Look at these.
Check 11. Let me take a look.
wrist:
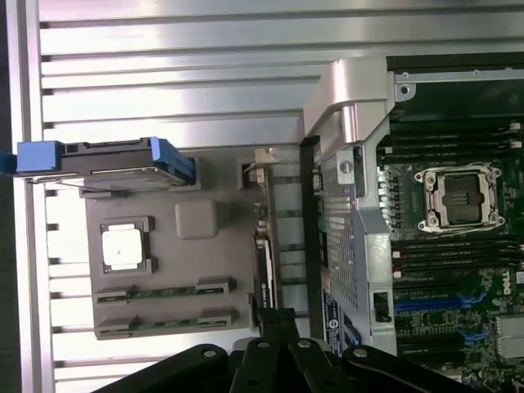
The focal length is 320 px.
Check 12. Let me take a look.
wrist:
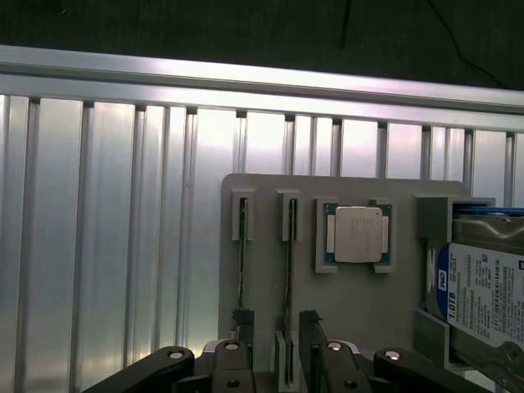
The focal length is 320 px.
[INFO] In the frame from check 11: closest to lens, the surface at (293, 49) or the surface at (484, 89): The surface at (484, 89)
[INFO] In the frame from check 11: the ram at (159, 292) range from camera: 35.9 cm
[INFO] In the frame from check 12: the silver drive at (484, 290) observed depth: 20.2 cm
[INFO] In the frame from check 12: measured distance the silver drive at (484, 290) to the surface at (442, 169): 11.4 cm
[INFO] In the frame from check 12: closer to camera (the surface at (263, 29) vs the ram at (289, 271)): The ram at (289, 271)
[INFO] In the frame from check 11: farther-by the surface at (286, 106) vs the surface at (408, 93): 16.5 cm
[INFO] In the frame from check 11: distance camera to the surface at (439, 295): 36.5 cm
